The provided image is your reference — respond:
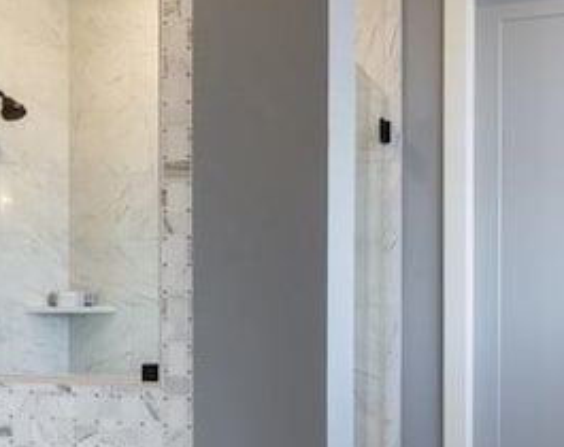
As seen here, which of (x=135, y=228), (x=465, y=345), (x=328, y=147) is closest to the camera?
(x=328, y=147)

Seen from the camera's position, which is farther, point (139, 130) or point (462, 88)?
point (462, 88)

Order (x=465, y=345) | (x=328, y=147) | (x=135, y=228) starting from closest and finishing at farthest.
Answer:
(x=328, y=147) < (x=135, y=228) < (x=465, y=345)

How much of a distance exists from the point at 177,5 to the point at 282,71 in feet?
1.22

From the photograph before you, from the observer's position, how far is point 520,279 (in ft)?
8.13

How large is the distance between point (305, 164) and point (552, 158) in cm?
133

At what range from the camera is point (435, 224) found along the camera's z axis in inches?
100

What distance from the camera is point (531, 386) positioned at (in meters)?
2.43

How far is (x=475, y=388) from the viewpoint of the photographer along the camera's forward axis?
2486 millimetres

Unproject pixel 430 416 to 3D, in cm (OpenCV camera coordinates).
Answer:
(59, 76, 249)

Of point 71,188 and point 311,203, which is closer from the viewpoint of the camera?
point 311,203

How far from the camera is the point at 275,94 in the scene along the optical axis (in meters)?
1.64

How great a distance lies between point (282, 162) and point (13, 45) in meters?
1.24

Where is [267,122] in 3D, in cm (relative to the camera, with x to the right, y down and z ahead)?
(-2, -24, 164)

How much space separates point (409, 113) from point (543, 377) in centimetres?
117

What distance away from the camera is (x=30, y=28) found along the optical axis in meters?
2.41

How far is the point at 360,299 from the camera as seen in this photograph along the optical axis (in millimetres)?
2269

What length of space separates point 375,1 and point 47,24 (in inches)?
47.1

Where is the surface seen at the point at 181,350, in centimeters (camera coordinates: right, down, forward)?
(-24, 33, 173)

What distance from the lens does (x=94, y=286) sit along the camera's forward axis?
2157mm

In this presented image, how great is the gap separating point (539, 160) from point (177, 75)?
144 cm

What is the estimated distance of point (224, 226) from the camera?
168 cm
